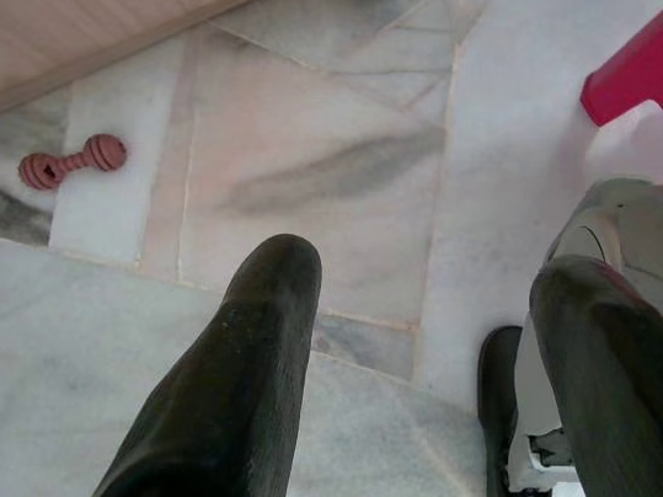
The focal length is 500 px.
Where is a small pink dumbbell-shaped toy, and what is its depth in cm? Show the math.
Location: (71, 161)
Endpoints: (21, 178), (124, 147)
Size in the image = √((124 - 21)² + (178 - 147)²) = 108 px
Real size ≈ 11.8 cm
Depth = focal length × real size / size in the image = 500 × 11.8 / 108 = 54.6 cm
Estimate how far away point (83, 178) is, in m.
0.572
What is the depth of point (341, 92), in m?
0.582
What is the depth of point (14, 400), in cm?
55.3
